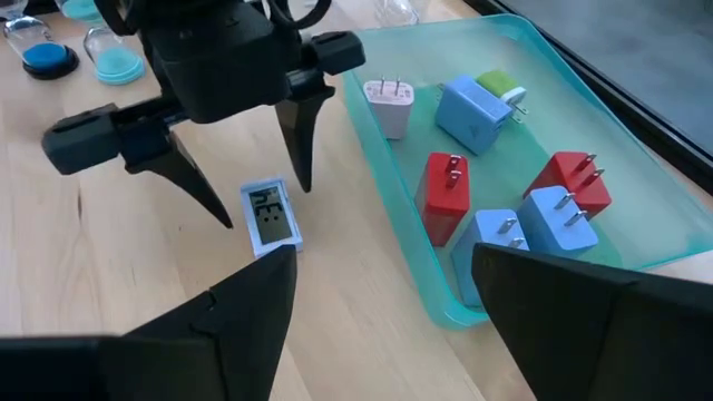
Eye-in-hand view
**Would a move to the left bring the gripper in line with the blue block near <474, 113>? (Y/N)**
N

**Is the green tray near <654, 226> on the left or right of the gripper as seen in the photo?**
right

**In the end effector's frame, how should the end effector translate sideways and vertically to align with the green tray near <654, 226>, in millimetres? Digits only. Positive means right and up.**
215, -58

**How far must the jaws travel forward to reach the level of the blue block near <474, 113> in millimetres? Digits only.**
216

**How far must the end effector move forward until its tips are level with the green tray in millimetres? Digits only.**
152

